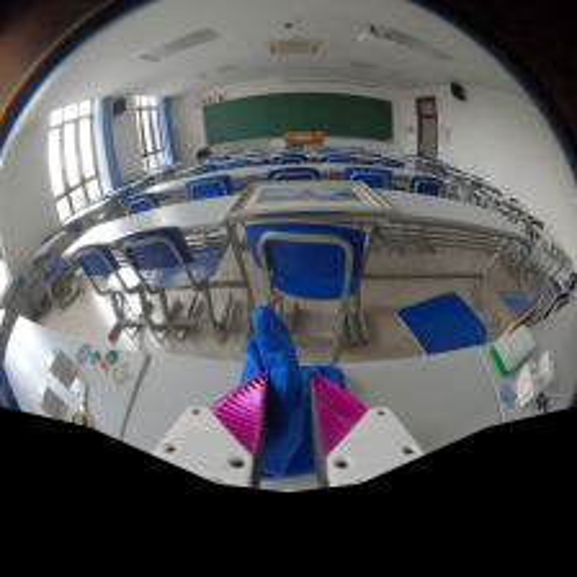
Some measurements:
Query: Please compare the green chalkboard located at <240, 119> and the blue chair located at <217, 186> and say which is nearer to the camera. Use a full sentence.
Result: From the camera's viewpoint, the closer of the green chalkboard located at <240, 119> and the blue chair located at <217, 186> is the blue chair.
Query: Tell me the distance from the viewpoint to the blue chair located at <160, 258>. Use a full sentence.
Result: As far as I can tell, the blue chair located at <160, 258> is 86.1 centimetres from the camera.
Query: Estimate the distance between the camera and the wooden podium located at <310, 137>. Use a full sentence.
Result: Measured from the camera, the wooden podium located at <310, 137> is 426.3 centimetres away.
